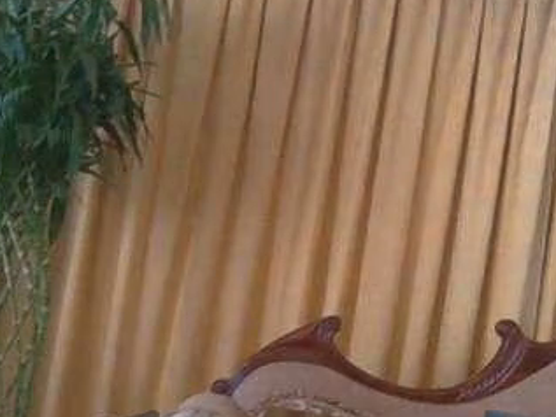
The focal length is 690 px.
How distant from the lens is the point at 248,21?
9.325ft

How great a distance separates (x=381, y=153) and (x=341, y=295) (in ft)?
1.917

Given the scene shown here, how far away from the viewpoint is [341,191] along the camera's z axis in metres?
2.753

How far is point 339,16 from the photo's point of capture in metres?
2.824

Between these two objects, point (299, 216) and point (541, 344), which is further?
point (299, 216)

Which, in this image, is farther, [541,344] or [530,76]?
[530,76]

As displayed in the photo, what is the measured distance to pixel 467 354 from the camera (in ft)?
8.591

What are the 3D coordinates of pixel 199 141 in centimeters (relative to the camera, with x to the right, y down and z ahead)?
(-31.5, -26.6, 280.6)

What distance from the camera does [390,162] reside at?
2748 mm

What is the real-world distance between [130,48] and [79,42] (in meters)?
0.284

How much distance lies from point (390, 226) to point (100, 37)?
126.6cm

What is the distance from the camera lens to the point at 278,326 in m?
2.687

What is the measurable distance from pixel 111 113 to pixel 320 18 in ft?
3.444

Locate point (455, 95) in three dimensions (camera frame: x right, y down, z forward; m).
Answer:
(0.700, -0.443, 2.761)

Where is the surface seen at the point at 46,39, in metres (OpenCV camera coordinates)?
(-0.670, -0.487, 2.053)

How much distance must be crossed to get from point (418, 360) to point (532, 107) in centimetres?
108.0

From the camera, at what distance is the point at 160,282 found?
108.96 inches

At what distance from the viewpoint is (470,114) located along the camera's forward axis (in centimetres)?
275.3

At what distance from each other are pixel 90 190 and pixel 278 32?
0.980 m

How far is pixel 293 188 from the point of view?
9.080 ft

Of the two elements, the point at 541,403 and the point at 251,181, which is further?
the point at 251,181
